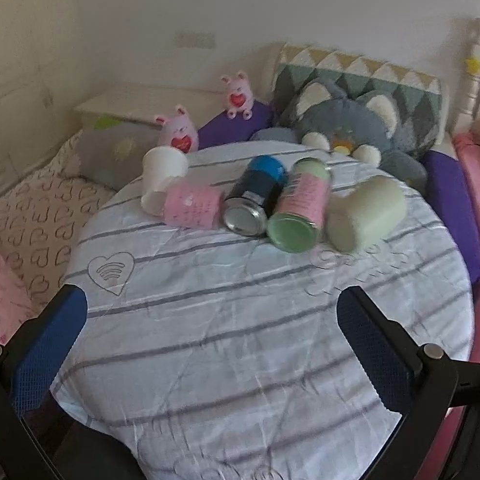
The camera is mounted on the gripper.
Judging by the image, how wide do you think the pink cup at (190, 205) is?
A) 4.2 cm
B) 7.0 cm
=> B
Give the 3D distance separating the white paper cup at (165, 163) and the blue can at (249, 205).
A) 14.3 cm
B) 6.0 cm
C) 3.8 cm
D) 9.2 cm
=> A
